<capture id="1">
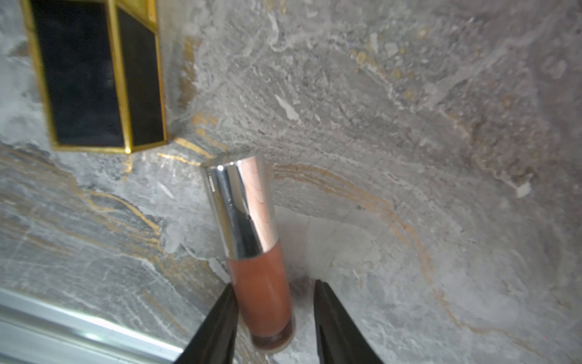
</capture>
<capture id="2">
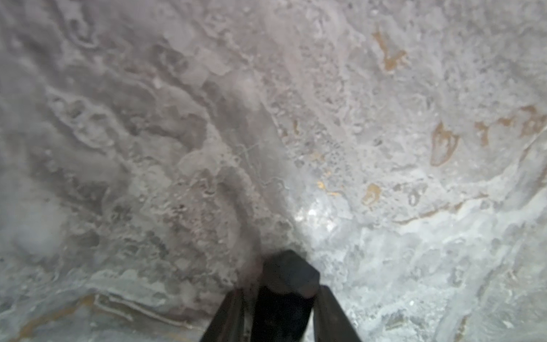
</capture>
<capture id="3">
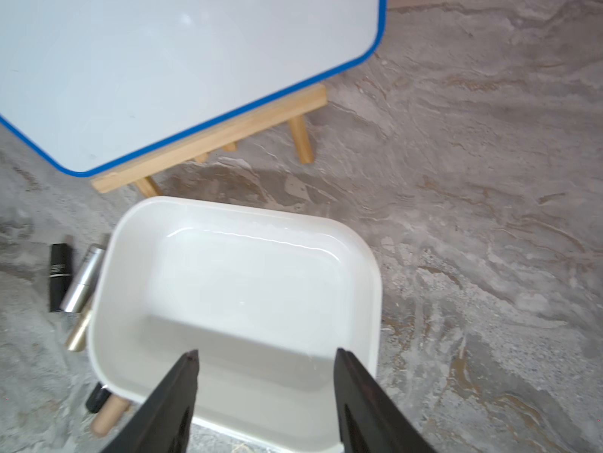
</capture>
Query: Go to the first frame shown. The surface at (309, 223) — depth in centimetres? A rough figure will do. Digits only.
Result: 9
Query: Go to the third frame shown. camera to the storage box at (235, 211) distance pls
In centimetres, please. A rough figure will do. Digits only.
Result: 22
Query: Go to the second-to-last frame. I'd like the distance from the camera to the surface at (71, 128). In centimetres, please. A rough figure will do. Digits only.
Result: 6
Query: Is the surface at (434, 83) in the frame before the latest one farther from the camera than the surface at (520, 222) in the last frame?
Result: No
